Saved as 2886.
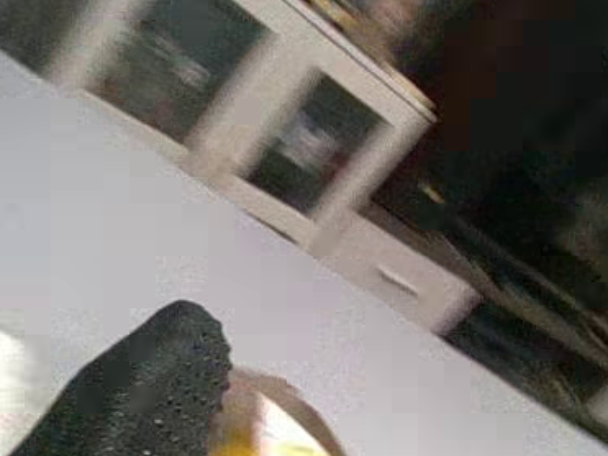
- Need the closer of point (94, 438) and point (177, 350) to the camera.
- Point (94, 438).
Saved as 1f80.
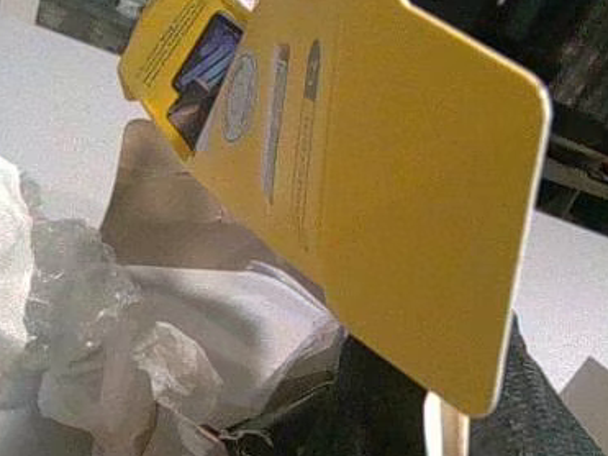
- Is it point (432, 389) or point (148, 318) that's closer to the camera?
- Point (432, 389).
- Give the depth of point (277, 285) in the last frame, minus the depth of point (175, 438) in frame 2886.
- 209 mm.
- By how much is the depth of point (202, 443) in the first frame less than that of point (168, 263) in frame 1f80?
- 183 mm.
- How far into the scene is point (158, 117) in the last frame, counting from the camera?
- 178 mm.
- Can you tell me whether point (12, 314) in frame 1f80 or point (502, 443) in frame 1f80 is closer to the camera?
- Point (502, 443) in frame 1f80.
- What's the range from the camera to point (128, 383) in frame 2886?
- 74 mm.
